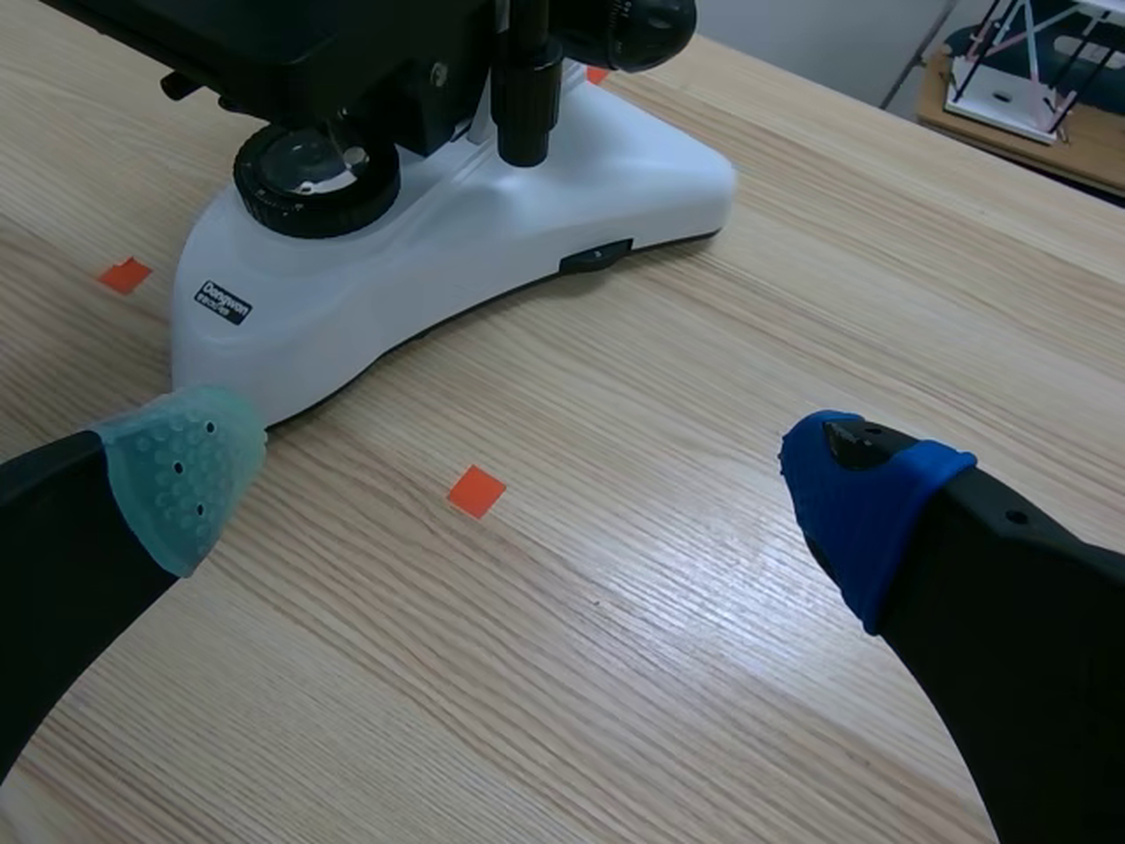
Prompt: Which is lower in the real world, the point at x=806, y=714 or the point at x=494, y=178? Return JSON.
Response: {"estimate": "point at x=806, y=714"}

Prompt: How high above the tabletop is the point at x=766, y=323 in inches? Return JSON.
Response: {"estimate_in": 0.0}

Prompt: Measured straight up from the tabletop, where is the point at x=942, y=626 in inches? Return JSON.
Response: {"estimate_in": 7.8}

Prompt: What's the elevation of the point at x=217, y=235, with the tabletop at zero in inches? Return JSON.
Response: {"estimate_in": 2.5}

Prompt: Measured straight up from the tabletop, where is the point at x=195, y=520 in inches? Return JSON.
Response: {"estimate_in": 7.1}

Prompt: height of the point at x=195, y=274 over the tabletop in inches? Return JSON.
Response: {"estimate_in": 2.3}

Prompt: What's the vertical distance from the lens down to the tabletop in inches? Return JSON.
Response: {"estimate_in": 11.0}

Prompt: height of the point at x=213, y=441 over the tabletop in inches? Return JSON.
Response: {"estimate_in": 7.3}

